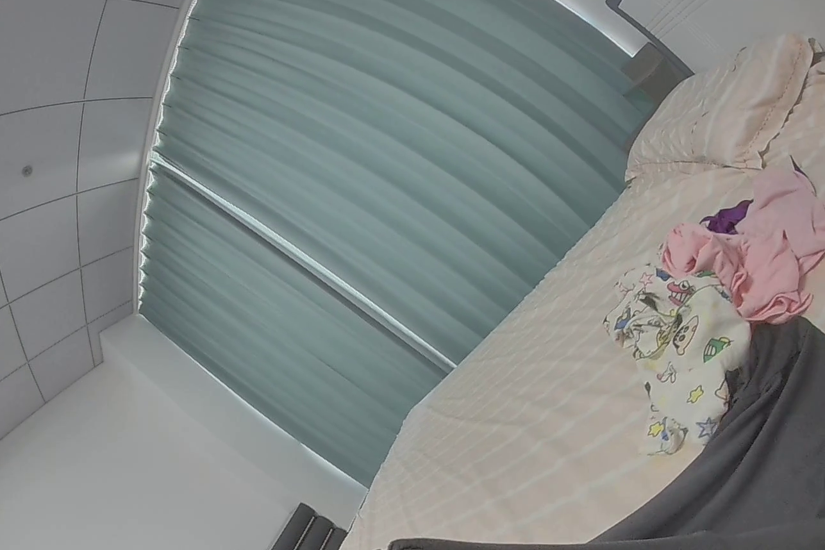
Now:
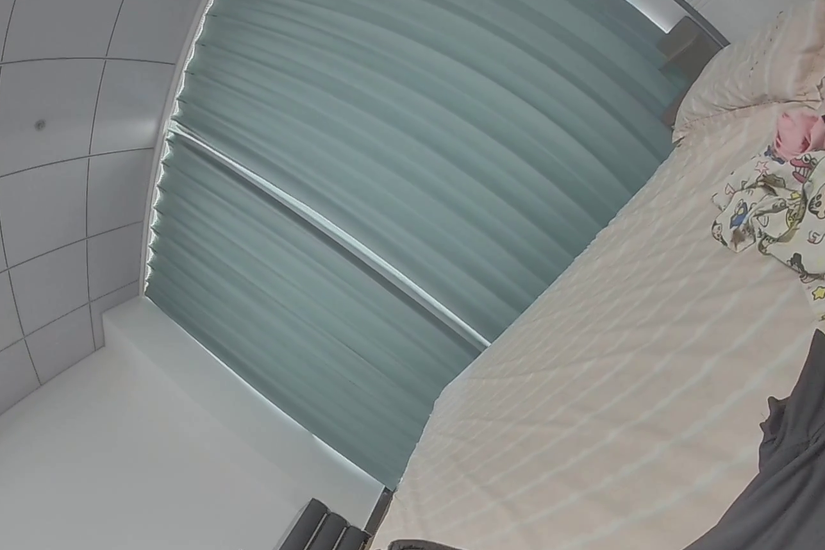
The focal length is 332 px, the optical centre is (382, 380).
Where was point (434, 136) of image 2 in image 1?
[397, 173]
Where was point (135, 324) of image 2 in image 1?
[131, 342]
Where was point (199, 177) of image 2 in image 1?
[182, 206]
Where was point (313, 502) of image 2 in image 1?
[302, 506]
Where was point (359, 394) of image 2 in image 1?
[340, 407]
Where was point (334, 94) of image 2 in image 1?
[301, 131]
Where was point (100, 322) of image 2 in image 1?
[98, 341]
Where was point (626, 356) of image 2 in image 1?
[518, 430]
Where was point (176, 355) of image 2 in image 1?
[170, 371]
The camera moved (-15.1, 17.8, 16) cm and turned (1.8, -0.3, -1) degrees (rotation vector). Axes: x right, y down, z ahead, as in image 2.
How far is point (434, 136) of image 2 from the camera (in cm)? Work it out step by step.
In image 1: (397, 173)
Lens distortion: too large to triangulate
Depth by eye ≈ 133.8 cm
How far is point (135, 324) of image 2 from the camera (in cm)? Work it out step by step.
In image 1: (131, 342)
Lens distortion: too large to triangulate
Depth by eye ≈ 248.5 cm
